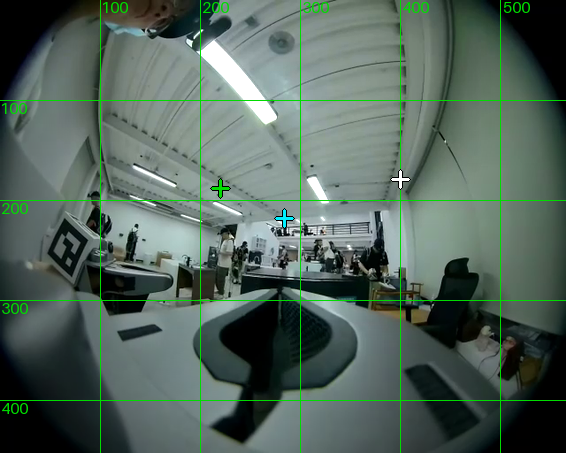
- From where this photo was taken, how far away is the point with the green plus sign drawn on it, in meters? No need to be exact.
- 3.6 meters
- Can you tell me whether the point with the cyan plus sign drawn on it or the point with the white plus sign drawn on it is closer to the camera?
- The point with the white plus sign drawn on it
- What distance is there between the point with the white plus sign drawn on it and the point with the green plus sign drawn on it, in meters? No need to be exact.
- 4.3 meters
